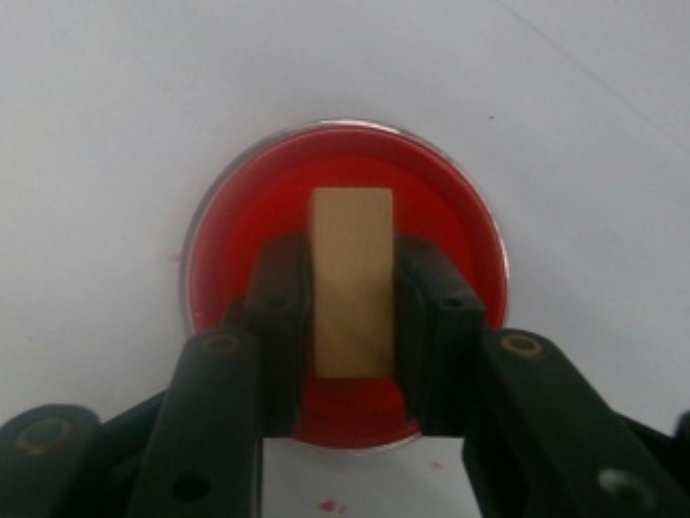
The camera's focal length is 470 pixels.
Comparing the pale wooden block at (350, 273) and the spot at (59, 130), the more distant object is the spot at (59, 130).
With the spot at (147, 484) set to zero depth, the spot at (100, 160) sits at 6.7 centimeters.
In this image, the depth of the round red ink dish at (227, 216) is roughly 10.7 centimeters.
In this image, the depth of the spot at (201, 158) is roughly 11.9 centimeters.
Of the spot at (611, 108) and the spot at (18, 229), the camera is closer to the spot at (18, 229).
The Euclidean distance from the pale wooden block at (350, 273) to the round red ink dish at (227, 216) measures 4.4 centimeters.
